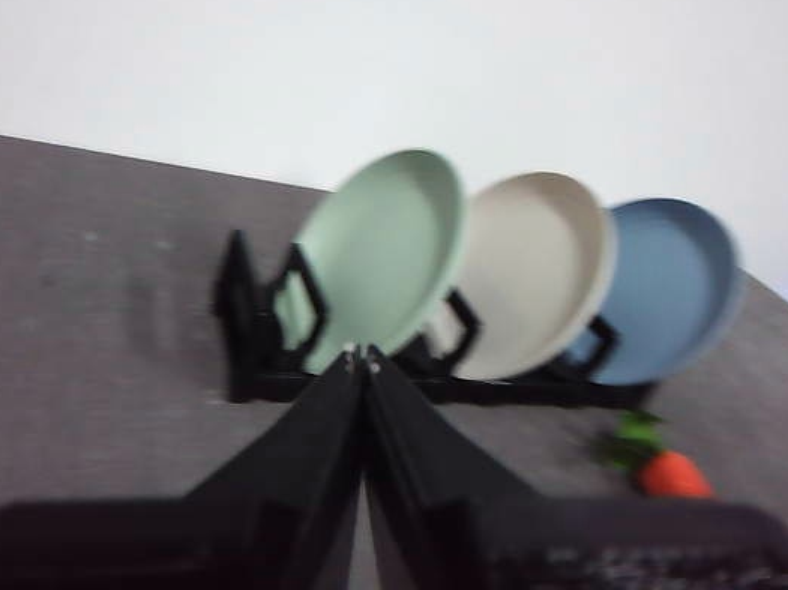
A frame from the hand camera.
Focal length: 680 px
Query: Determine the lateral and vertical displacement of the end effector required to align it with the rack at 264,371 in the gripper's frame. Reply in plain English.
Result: To center the rack at 264,371 on the tool axis, the gripper moves 7.3cm to the left and 21.2cm down.
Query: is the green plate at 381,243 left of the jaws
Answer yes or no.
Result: No
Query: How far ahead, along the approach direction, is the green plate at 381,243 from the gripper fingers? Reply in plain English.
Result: The axial distance from the jaws to the green plate at 381,243 is 42.0cm.
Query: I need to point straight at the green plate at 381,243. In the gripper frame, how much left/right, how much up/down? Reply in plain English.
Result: In the gripper's frame, pointing the fingers straight at the green plate at 381,243 calls for a shift of 1.8cm to the right and 14.0cm down.
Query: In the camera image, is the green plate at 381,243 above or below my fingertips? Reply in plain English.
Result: In the camera image, the green plate at 381,243 is above the fingertips.
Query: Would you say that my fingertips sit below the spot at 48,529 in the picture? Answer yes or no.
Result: No.
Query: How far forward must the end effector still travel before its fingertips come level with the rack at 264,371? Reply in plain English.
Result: The gripper's remaining advance to be level with the rack at 264,371 is 33.6cm.
